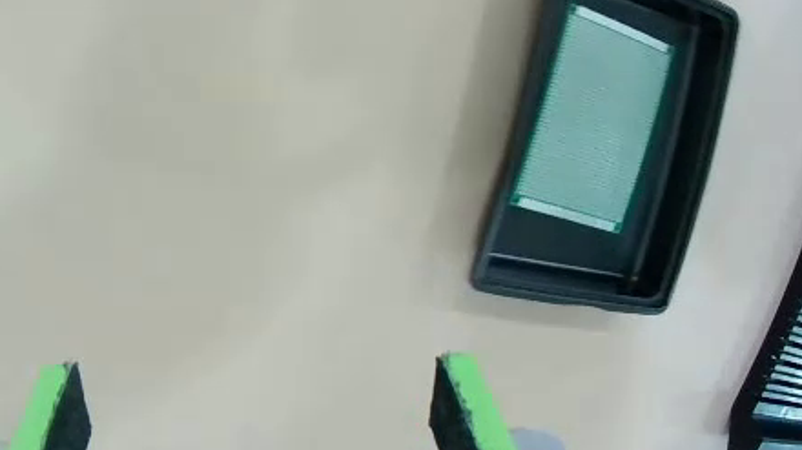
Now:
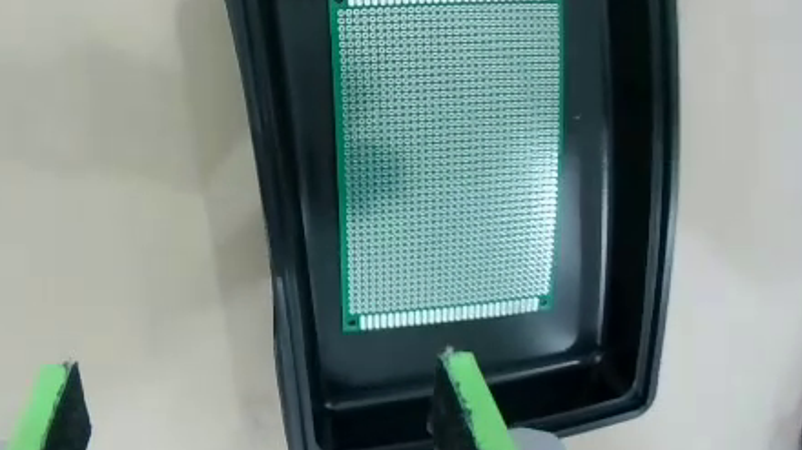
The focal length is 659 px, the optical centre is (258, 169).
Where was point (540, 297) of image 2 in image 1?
[616, 223]
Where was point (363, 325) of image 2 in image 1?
[521, 203]
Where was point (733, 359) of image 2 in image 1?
[702, 326]
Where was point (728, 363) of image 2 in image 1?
[698, 327]
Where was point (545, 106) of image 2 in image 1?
[647, 109]
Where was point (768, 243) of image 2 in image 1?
[737, 250]
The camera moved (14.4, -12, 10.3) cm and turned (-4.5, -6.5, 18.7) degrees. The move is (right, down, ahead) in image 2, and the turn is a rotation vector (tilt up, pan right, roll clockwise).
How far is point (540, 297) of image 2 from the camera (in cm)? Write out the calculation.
Match in image 1: (616, 223)
Lens distortion: too large to triangulate
Depth ≈ 23.0 cm
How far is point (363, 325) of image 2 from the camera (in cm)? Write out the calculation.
Match in image 1: (521, 203)
Lens distortion: too large to triangulate
Depth ≈ 23.2 cm
